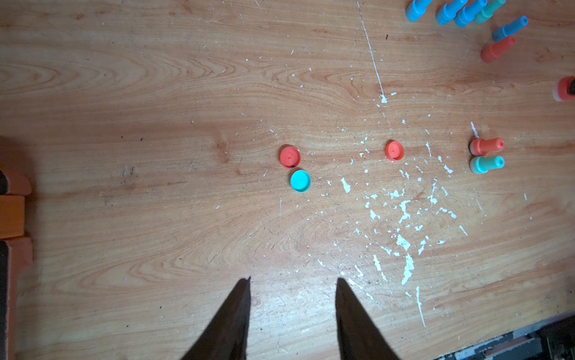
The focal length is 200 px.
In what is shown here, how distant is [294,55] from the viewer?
282mm

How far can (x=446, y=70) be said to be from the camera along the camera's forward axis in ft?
1.116

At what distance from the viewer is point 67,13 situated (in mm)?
226

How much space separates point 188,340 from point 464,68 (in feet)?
1.806

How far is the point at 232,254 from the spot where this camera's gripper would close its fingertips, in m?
0.157

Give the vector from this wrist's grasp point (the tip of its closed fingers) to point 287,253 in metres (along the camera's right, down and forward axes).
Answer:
(-0.004, 0.040, 0.151)

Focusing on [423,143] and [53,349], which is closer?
[53,349]

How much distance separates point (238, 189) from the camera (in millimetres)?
244

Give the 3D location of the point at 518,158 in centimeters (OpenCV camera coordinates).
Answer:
(40.0, -2.6, 35.2)

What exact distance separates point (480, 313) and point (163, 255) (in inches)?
17.23

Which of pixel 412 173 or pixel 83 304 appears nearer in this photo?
pixel 83 304

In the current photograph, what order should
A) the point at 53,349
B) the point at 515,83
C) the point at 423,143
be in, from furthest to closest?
the point at 515,83
the point at 423,143
the point at 53,349

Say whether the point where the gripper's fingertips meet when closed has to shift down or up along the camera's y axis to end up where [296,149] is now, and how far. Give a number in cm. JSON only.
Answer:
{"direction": "up", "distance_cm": 8.1}

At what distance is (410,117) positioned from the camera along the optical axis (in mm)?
311

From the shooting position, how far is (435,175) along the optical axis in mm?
308

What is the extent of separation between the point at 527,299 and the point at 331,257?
338 mm

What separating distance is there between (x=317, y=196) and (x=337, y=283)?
0.172m

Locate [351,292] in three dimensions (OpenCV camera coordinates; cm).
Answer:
(2.6, 4.6, 8.4)

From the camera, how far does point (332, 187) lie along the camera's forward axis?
0.885 ft

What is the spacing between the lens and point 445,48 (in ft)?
1.135

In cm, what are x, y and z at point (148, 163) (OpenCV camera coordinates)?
(-15.9, -1.1, 22.6)

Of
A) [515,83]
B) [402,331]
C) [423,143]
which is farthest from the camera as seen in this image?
[515,83]

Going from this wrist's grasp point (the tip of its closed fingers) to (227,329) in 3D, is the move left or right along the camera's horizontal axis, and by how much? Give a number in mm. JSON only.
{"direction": "left", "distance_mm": 21}

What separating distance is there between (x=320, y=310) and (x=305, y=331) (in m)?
0.028

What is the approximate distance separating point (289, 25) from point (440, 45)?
26.5cm

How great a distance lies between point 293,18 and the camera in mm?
289
